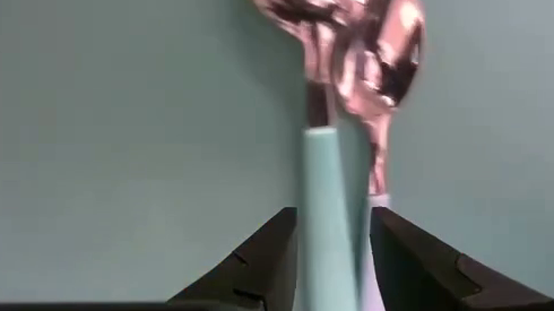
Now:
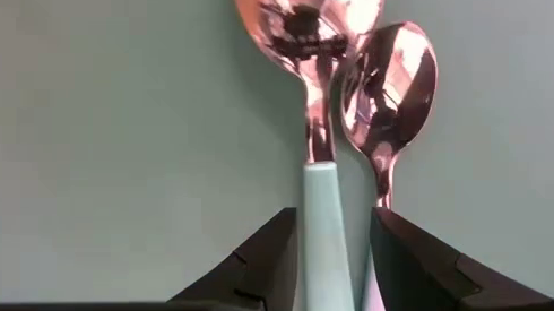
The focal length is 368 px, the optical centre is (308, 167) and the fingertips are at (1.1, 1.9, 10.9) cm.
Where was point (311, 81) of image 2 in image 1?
[310, 45]
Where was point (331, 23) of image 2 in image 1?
out of view
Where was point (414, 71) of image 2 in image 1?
[406, 36]
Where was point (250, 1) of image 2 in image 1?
out of view
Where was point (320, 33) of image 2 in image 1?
out of view
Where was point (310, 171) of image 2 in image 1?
[309, 136]
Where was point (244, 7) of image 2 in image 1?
out of view
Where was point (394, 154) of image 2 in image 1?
[386, 117]
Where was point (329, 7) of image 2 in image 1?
out of view
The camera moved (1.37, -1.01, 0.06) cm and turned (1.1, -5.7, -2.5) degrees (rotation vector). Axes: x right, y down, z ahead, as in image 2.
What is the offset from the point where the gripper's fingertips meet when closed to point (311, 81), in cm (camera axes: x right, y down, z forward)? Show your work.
Match in image 1: (310, 45)
Lens distortion: small
Without the rotation = (310, 45) rotated by (-1.1, 5.7, 2.5) degrees = (352, 53)
Shift in x = 352 - 311 = 41 px
Pixels from centre = 352 - 308 = 44 px
Depth = (focal length × move right - pixels from centre × move ahead) / shift = (368 × 1.37 - 44 × 0.06) / 41 = (504.16 - 2.64) / 41 = 501.52 / 41 = 12.2 cm
Right of the camera = (x - centre x) × depth / focal length = (311 - 308) × 12.2 / 368 = 0.1 cm
Down from the camera = (y - centre y) × depth / focal length = (81 - 167) × 12.2 / 368 = -2.9 cm
Offset = (right, down, depth) - fingertips = (0.1, -2.9, 12.2) - (1.1, 1.9, 10.9) = (-1.0, -4.8, 1.3) cm
Would the fingertips close on that exact spot? no
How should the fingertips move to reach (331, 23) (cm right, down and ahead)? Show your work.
Match in image 1: out of view, so can't triangulate
Estimated depth ≈ 11.3 cm
Right of the camera = (x - centre x) × depth / focal length = (331 - 308) × 11.3 / 368 = 0.7 cm
Down from the camera = (y - centre y) × depth / focal length = (23 - 167) × 11.3 / 368 = -4.4 cm
Offset = (right, down, depth) - fingertips = (0.7, -4.4, 11.3) - (1.1, 1.9, 10.9) = (-0.4, -6.3, 0.4) cm
Would the fingertips close on that exact spot? no
